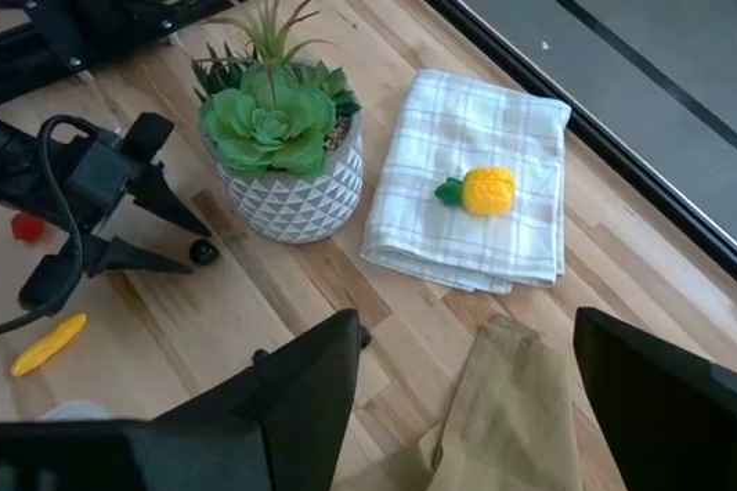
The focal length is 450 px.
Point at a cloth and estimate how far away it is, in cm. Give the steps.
Location: (472, 125)
Opposite edges: (384, 163), (561, 207)
Span in the image = sqrt((561 - 384)**2 + (207 - 163)**2) = 182 px
True span ~ 19.9 cm
Depth = focal length * true span / span in the image = 450 * 19.9 / 182 = 49.2 cm
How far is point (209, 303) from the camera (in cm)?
42.5
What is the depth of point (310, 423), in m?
0.074
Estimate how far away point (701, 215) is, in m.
0.524
